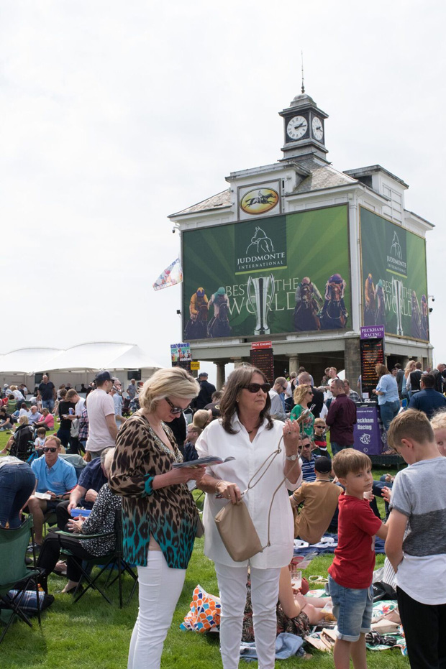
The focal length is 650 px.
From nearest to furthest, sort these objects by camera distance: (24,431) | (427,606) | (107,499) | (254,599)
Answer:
(427,606) < (254,599) < (107,499) < (24,431)

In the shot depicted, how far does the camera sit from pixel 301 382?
1202cm

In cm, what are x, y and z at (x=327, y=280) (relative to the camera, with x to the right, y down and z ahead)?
(521, -269, 3222)

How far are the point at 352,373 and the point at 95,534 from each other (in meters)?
25.9

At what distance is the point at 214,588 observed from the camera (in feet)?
20.3

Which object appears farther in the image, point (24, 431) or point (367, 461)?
point (24, 431)

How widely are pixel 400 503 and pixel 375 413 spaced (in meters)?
9.83

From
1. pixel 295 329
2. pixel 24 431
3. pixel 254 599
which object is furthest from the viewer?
pixel 295 329

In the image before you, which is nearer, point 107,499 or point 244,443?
point 244,443

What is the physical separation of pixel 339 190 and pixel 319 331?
7.14m

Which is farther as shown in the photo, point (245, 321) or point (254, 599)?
point (245, 321)

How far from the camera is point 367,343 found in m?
23.0

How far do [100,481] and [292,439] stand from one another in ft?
12.1

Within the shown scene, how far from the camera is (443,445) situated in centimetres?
404

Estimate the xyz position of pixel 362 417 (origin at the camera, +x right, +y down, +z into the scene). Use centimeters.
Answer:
(275, 163, 1272)

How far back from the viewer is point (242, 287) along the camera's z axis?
3497 cm

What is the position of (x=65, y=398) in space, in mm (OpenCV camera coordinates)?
(-3415, 1391, 14055)

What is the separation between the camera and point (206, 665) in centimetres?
443

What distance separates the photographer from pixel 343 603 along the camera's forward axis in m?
3.81

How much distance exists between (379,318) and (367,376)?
1164 centimetres

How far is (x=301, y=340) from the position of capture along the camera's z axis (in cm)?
3284

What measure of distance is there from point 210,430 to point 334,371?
38.3ft

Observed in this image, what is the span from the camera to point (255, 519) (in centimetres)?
373
